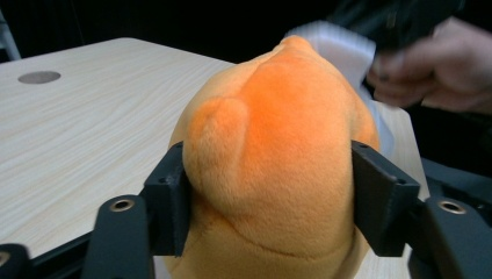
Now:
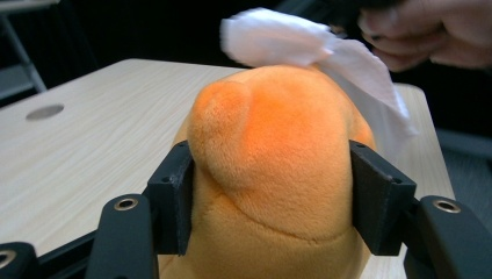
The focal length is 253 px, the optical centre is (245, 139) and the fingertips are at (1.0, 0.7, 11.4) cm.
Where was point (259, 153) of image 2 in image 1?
[328, 141]
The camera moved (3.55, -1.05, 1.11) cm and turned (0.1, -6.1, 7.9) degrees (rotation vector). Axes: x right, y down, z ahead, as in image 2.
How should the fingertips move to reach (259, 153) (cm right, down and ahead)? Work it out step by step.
Same point in image 1: (328, 141)
Lens distortion: small
With the camera's turn undone = (328, 141) rotated by (-0.1, 6.1, -7.9) degrees = (358, 128)
Parallax in x = 358 - 259 = 99 px
Pixels from centre = 358 - 245 = 113 px
Depth = (focal length * move right - pixels from centre * move ahead) / parallax = (253 * 3.55 - 113 * 1.11) / 99 = (898.15 - 125.43) / 99 = 772.72 / 99 = 7.8 cm
Right of the camera = (x - centre x) * depth / focal length = (259 - 245) * 7.8 / 253 = 0.4 cm
Down from the camera = (y - centre y) * depth / focal length = (153 - 139) * 7.8 / 253 = 0.4 cm
From the fingertips = (right, down, depth) - fingertips = (0.4, 0.4, 7.8) - (1.0, 0.7, 11.4) = (-0.6, -0.3, -3.6) cm
Between the fingers? maybe
